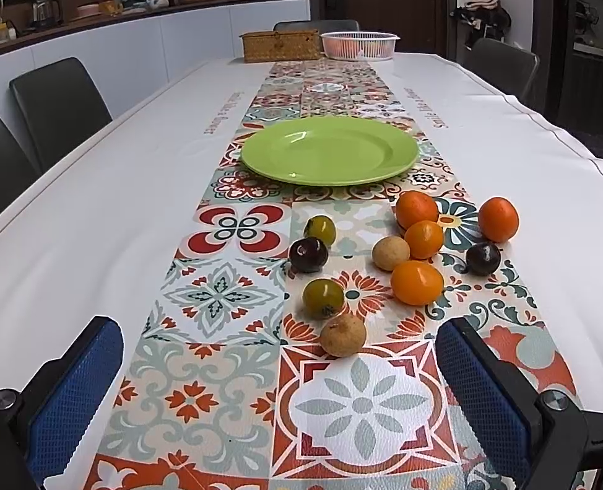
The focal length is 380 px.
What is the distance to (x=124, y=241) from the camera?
0.34 metres

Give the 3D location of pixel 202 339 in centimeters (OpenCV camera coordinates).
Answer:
(-6.6, 6.4, 24.5)

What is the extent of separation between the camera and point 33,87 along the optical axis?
876 mm

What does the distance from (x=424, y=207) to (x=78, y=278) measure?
30.9 centimetres

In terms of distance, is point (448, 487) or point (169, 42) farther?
point (169, 42)

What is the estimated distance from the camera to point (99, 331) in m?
0.09

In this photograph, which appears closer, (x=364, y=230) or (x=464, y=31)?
(x=364, y=230)

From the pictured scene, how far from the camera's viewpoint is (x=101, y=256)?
0.32 m

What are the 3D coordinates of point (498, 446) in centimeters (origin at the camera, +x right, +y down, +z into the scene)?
(4.5, 4.6, 6.9)

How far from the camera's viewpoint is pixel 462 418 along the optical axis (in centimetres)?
18.6

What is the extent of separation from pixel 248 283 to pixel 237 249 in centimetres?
4.6

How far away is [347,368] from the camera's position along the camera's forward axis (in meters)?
0.22

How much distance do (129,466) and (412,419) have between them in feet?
0.51

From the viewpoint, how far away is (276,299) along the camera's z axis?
27.4cm

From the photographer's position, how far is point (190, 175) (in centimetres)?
45.1

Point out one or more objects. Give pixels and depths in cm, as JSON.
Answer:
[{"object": "green plate", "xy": [330, 150], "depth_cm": 47.4}, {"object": "patterned runner", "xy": [222, 386], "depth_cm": 21.4}, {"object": "fruits", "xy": [402, 256], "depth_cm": 28.1}, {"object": "tan fruit", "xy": [343, 334], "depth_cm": 21.7}]

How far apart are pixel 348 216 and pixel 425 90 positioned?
0.56 meters

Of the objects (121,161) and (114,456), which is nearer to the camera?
(114,456)
